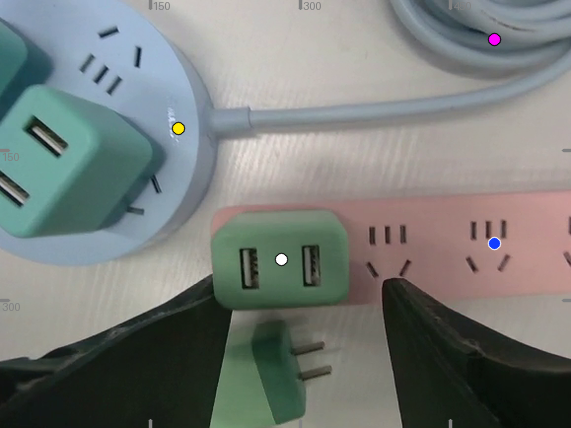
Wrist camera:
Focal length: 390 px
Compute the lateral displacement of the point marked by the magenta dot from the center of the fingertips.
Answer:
7.7 centimetres to the right.
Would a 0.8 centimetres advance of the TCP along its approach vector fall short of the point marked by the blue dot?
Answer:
Yes.
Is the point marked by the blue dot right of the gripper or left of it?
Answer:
Right.
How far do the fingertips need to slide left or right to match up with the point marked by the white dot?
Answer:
0.6 centimetres to the left.
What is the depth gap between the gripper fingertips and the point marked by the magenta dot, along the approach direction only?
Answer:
Roughly 8.0 centimetres.
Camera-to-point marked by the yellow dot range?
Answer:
Roughly 14.8 centimetres.
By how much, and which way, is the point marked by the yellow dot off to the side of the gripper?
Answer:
5.0 centimetres to the left.
